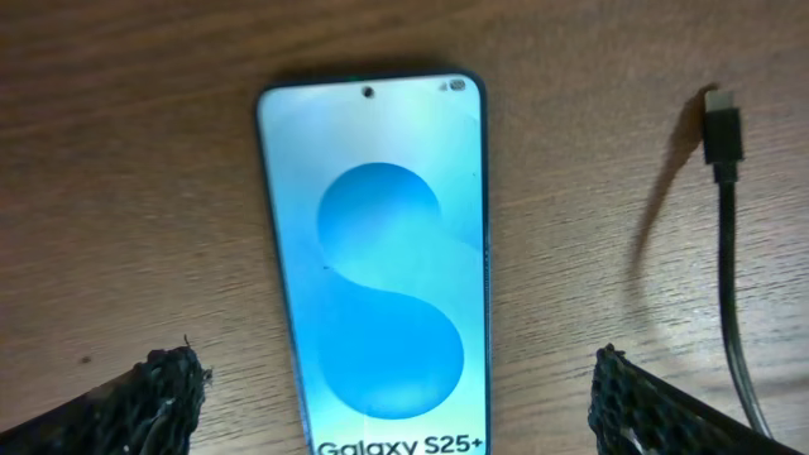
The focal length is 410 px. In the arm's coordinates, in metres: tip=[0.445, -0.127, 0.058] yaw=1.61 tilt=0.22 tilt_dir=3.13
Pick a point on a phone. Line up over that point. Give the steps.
Phone: at (374, 253)
Spot straight below the gripper: (401, 285)
Error right in the image: about -0.010 m
Error up in the image: about 0.012 m
Image right, in the arm's axes = (cos(yaw), sin(yaw)) = (cos(1.61), sin(1.61)) = (-0.039, 0.999)
Image up, in the arm's axes = (-sin(yaw), cos(yaw)) = (-0.999, -0.039)
Move = error right * image right + error up * image up = -0.010 * (-0.039, 0.999) + 0.012 * (-0.999, -0.039) = (-0.012, -0.010) m
New position = tip + move = (0.445, -0.127) + (-0.012, -0.010) = (0.433, -0.137) m
Length of the move = sqrt((-0.012)^2 + (-0.010)^2) = 0.016 m
Lined up to begin with (within 0.02 m)? 0.016 < 0.02, so yes
